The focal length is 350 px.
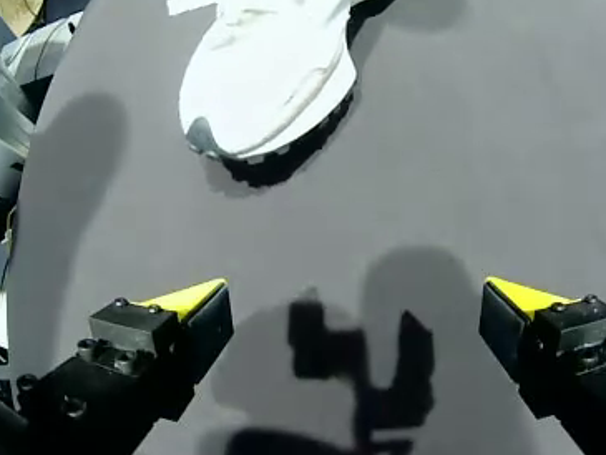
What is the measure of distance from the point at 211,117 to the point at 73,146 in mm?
200

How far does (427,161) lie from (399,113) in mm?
45

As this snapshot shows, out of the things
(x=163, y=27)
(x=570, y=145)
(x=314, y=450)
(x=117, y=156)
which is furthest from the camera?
(x=163, y=27)

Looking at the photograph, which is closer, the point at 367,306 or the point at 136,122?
the point at 367,306

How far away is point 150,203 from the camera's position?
257 mm

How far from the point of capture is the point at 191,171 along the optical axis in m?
0.259

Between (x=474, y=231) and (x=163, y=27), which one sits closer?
(x=474, y=231)

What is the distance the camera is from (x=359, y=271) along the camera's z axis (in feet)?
0.738

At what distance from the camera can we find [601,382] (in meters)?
0.046

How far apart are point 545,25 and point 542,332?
1.134ft

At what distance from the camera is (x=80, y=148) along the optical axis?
282 mm

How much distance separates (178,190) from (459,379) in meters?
0.237

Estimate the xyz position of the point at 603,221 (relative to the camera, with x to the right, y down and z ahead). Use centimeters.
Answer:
(23.0, 0.8, 20.2)

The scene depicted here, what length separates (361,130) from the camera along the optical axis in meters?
0.249

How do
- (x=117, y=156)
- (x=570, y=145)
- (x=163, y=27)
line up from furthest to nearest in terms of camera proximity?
(x=163, y=27), (x=117, y=156), (x=570, y=145)

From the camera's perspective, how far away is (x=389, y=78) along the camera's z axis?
257 mm

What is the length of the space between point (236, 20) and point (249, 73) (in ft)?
0.120

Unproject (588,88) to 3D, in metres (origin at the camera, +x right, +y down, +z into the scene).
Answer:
(0.264, -0.118, 0.228)

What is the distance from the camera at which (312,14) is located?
177 mm

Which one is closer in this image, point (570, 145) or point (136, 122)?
point (570, 145)

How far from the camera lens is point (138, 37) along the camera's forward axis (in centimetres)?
31.1

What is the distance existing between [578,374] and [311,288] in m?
0.181

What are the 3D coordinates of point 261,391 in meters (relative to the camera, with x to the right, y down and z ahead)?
(-0.030, 0.108, 0.214)
